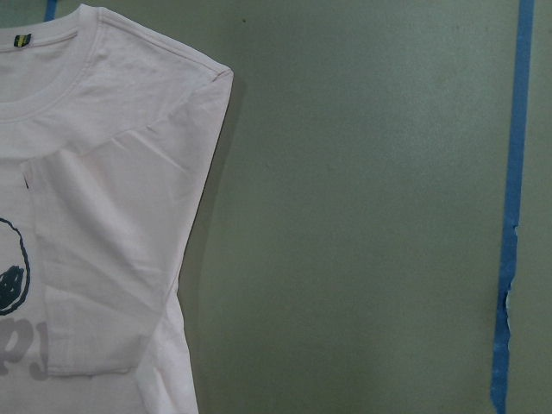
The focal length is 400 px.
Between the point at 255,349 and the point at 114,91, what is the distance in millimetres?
242

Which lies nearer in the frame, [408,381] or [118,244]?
[408,381]

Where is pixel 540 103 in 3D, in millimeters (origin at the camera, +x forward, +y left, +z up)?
(284, -188, 73)

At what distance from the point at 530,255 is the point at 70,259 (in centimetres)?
33.9

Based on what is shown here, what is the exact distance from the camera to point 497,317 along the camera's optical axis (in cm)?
26.5

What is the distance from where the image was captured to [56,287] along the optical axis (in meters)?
0.316

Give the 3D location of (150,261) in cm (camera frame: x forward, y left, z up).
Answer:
(30.6, 9.7, -4.3)

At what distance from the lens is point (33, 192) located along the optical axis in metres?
0.335

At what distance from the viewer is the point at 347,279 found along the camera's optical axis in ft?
0.936

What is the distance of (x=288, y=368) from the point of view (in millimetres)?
281

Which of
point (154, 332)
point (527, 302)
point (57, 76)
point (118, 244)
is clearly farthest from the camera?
point (57, 76)

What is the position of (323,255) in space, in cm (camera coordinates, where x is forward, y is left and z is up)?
(29.0, -3.4, -3.6)

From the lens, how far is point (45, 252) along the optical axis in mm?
323

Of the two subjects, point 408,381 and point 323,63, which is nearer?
point 408,381

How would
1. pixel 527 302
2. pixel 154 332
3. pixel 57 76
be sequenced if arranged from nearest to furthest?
pixel 527 302 → pixel 154 332 → pixel 57 76

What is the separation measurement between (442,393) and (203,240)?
0.649 ft

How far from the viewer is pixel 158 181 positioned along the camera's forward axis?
0.319 m

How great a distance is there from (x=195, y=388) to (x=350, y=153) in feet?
0.678

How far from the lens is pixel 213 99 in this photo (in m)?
0.323

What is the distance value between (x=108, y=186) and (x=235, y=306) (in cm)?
14.2

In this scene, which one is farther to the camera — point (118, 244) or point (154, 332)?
point (118, 244)

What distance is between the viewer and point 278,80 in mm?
319

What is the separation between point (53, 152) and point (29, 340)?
15.4 centimetres
